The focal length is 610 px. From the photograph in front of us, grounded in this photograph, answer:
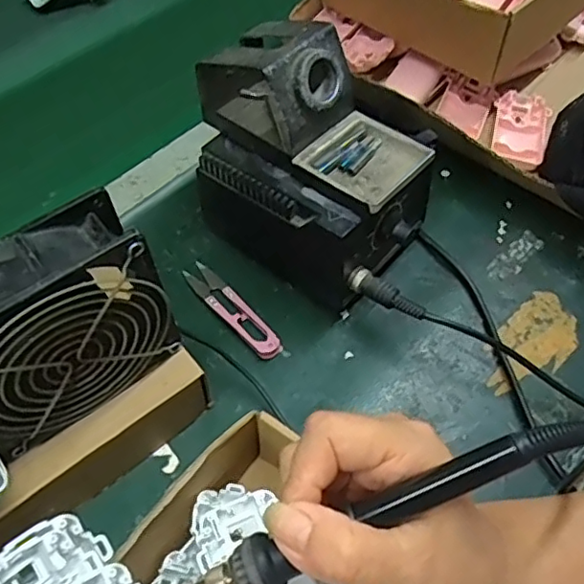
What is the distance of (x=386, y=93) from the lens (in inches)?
21.81

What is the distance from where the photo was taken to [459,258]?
490mm

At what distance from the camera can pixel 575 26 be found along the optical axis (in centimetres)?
66.1

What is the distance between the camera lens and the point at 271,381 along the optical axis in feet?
1.431

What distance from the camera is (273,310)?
1.539ft

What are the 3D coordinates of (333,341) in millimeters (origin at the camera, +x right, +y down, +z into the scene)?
(31, 37, 454)

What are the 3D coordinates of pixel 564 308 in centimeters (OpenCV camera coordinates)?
(21.1, 1.3, 47.2)

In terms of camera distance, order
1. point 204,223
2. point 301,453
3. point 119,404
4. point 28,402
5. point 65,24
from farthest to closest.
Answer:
point 65,24 → point 204,223 → point 119,404 → point 28,402 → point 301,453

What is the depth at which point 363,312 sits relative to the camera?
1.544 feet

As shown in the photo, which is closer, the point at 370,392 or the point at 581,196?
the point at 370,392

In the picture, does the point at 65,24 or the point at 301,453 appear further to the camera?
the point at 65,24

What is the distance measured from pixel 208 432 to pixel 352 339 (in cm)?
12.5

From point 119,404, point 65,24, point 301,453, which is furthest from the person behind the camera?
point 65,24

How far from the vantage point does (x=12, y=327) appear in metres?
0.274

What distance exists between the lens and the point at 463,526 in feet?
0.784

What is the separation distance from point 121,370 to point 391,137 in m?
0.242

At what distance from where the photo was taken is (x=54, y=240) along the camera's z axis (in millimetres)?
292

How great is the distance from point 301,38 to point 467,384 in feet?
0.869

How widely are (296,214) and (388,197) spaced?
6.5 centimetres

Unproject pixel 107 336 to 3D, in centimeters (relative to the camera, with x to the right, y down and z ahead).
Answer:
(-9.9, 2.4, 32.5)

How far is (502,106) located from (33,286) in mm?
484

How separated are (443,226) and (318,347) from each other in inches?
6.18

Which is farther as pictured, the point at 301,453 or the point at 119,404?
the point at 119,404
